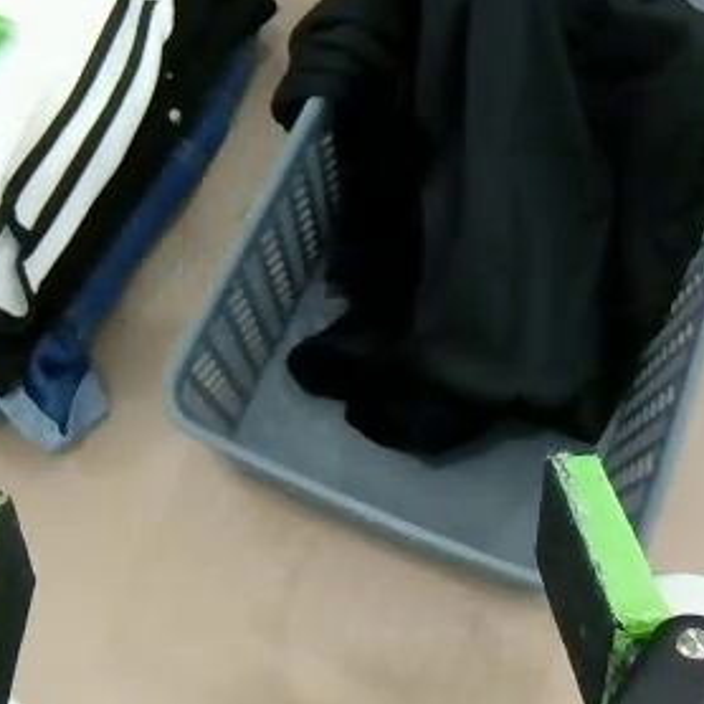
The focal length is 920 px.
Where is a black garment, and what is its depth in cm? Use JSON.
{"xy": [530, 100], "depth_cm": 45.2}
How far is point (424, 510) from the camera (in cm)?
48.9
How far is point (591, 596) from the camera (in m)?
0.11
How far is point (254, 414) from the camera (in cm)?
51.6
